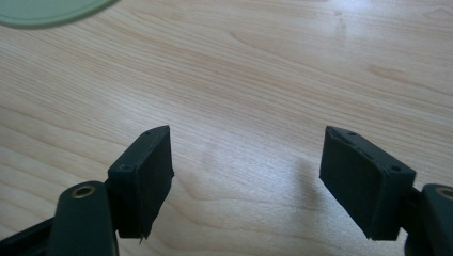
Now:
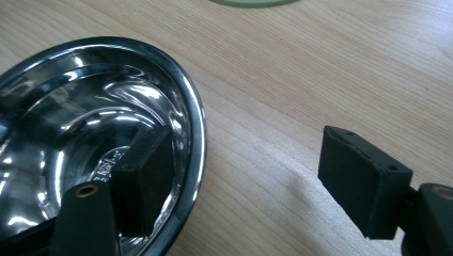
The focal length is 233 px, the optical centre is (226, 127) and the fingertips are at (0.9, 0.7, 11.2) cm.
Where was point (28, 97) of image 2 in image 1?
out of view
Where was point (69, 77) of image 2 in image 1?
out of view
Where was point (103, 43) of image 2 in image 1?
out of view
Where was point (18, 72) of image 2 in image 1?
out of view
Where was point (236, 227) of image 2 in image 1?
out of view
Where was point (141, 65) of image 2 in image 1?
out of view
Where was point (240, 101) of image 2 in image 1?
[33, 131]
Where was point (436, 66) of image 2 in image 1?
[225, 49]
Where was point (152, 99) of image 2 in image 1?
out of view
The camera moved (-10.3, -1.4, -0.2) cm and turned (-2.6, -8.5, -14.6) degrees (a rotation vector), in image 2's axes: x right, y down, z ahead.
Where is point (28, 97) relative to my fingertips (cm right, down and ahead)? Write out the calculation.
In image 1: out of view, so can't triangulate
Depth ≈ 13.9 cm
Right of the camera = (x − centre x) × depth / focal length = (28 − 226) × 13.9 / 233 = -11.8 cm
Down from the camera = (y − centre y) × depth / focal length = (97 − 127) × 13.9 / 233 = -1.8 cm
From the fingertips = (right, down, depth) − fingertips = (-11.8, -1.8, 13.9) − (0.9, 0.7, 11.2) = (-12.7, -2.5, 2.7) cm
Between the fingers? no
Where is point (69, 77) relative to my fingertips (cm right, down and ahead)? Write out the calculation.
In image 1: out of view, so can't triangulate
Depth ≈ 14.2 cm
Right of the camera = (x − centre x) × depth / focal length = (69 − 226) × 14.2 / 233 = -9.6 cm
Down from the camera = (y − centre y) × depth / focal length = (77 − 127) × 14.2 / 233 = -3.0 cm
From the fingertips = (right, down, depth) − fingertips = (-9.6, -3.0, 14.2) − (0.9, 0.7, 11.2) = (-10.5, -3.7, 3.0) cm
Between the fingers? no
